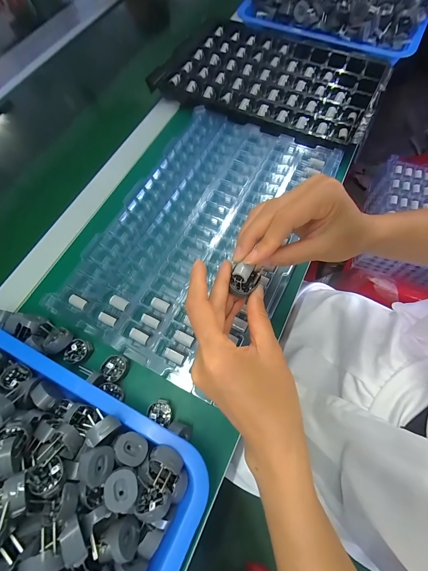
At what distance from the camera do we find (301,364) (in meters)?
0.42

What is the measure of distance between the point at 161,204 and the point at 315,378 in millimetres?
348

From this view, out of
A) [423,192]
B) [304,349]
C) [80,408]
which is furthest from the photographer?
[423,192]

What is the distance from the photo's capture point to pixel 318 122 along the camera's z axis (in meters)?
0.38

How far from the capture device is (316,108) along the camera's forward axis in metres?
0.40

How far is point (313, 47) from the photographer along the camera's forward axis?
445mm

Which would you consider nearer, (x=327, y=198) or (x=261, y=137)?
(x=327, y=198)

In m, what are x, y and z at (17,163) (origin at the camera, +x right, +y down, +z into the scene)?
(-0.859, -0.537, 1.128)

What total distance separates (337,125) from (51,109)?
1.19 meters

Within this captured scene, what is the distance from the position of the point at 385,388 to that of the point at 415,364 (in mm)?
53

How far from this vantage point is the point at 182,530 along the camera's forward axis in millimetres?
214

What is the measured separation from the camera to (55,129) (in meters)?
1.12

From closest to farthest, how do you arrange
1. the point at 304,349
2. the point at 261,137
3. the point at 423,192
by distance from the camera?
the point at 261,137, the point at 304,349, the point at 423,192

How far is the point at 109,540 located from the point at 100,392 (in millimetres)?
110

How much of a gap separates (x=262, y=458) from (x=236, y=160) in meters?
0.35

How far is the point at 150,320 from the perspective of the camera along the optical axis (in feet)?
0.92

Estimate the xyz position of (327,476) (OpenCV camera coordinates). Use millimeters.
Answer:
(132, 223, 300)

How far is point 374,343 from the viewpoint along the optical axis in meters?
0.37

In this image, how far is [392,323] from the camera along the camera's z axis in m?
0.41

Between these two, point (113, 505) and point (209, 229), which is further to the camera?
point (209, 229)

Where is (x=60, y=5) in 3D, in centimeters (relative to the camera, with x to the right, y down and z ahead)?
(-52.0, -94.6, 87.0)

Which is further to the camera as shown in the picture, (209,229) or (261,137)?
(261,137)

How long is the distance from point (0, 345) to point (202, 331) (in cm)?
23.9
